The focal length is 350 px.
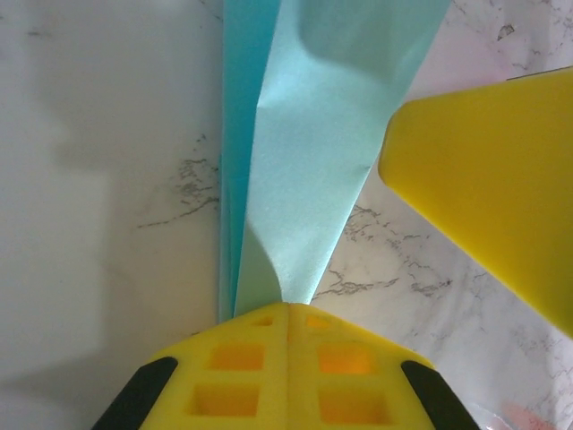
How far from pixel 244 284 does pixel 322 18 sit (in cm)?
6.7

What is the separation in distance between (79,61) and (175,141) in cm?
2.1

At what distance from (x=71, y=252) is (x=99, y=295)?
10 mm

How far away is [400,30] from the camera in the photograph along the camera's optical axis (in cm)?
10.3

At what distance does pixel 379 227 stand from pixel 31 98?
0.312 feet

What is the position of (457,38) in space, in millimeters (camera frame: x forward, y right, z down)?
(124, 61, -62)

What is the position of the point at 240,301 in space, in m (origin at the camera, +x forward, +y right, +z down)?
(0.085, -0.011, 0.021)

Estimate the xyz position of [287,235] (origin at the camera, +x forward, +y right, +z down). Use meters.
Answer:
(0.090, 0.001, 0.006)

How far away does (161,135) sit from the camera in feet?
0.228

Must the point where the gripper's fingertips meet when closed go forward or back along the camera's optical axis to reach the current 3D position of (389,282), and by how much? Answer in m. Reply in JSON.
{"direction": "forward", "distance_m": 0.027}

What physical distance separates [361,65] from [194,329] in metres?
0.079

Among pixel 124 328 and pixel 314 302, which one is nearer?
pixel 124 328

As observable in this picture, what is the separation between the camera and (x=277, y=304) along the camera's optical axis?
8.8cm

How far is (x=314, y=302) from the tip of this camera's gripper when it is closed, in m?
0.011

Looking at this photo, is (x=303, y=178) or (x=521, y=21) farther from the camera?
(x=521, y=21)

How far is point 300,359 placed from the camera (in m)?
0.063

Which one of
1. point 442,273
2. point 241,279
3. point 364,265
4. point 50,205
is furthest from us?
point 442,273

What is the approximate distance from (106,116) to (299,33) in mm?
46

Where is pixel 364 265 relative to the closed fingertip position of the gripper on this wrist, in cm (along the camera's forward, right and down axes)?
(1.8, 2.5, -1.3)

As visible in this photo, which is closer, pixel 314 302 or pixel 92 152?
pixel 92 152

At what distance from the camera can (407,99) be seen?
0.370ft

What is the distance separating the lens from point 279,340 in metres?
0.070

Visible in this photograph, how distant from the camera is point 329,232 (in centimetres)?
9.9

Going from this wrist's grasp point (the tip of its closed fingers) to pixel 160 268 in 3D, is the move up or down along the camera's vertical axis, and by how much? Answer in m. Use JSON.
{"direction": "up", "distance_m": 0.018}

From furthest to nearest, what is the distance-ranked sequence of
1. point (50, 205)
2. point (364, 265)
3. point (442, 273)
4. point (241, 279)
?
point (442, 273)
point (364, 265)
point (241, 279)
point (50, 205)

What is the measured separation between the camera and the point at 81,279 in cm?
6.5

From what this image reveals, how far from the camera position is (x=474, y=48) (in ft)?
0.432
